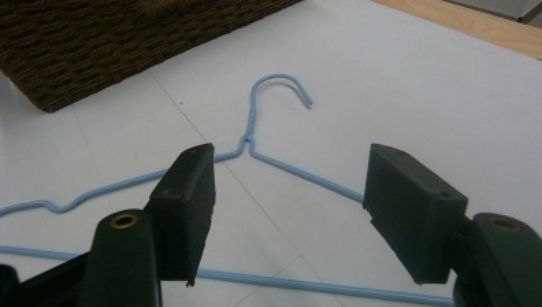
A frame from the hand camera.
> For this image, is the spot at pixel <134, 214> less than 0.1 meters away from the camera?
Yes
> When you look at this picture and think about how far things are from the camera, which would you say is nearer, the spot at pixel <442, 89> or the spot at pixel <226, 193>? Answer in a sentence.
The spot at pixel <226, 193> is nearer the lens.
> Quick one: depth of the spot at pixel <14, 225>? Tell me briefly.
About 0.226 meters from the camera.
